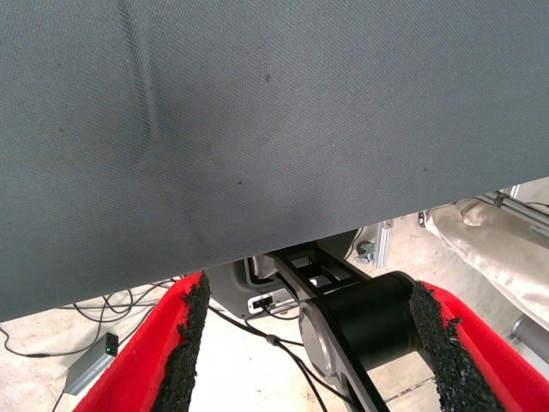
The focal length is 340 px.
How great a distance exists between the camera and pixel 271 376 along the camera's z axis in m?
1.577

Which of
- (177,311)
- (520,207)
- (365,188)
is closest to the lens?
(177,311)

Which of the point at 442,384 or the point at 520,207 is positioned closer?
the point at 442,384

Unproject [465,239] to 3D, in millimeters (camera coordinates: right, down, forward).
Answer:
(688, 113, 1231)

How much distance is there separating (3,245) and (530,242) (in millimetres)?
1354

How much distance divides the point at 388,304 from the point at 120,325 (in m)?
1.042

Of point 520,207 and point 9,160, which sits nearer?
point 9,160

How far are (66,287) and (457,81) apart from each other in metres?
0.209

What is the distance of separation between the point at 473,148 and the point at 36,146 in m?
0.213

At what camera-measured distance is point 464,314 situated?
78mm

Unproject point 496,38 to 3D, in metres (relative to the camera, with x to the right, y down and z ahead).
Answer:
(0.109, -0.086, 0.166)

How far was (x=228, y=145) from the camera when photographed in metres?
0.141

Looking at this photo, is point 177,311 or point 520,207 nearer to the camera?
point 177,311

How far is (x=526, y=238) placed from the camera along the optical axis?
111.2 centimetres

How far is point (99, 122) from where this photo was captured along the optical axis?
12.0cm

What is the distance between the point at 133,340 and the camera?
6.9 centimetres

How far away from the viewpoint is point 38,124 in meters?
0.113

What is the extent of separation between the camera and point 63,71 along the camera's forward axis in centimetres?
10.9

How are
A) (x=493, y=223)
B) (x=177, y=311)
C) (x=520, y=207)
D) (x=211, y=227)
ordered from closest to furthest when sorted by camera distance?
(x=177, y=311), (x=211, y=227), (x=520, y=207), (x=493, y=223)

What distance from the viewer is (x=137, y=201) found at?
0.448 feet

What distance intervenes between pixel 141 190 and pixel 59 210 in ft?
0.101

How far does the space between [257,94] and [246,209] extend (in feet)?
0.170

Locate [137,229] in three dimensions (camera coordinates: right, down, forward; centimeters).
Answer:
(-6.1, 0.9, 14.2)
